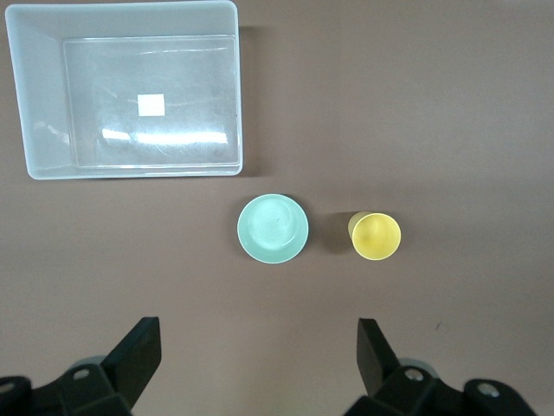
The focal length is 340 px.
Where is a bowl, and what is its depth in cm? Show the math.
Location: (273, 229)
Edge pixels: (237, 229), (308, 229)
Span in pixels = 308 - 237 = 71 px
Physical span ~ 12.3 cm
Distance from the camera = focal length * physical span / span in pixels = 340 * 12.3 / 71 = 58.9 cm
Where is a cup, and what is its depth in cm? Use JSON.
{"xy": [375, 236], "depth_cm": 59.1}
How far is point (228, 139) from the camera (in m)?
0.581
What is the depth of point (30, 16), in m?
0.482
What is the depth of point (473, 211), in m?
0.604
